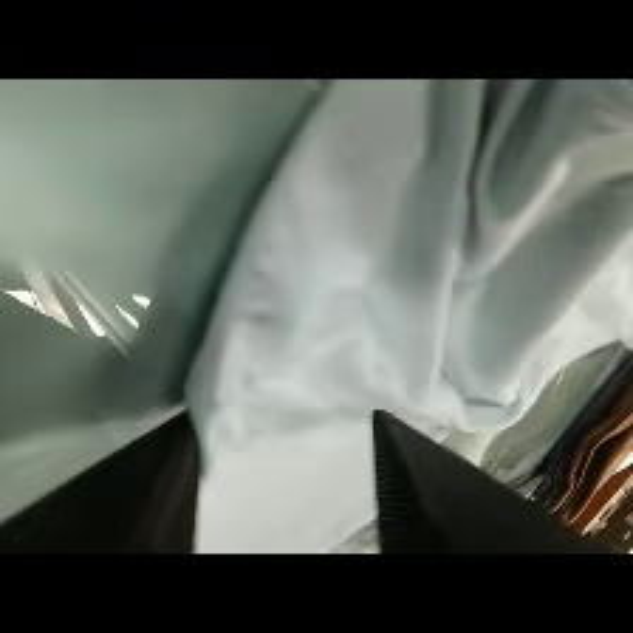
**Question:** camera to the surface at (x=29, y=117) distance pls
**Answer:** About 0.098 meters.

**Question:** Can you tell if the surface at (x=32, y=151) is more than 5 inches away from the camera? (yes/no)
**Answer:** No.

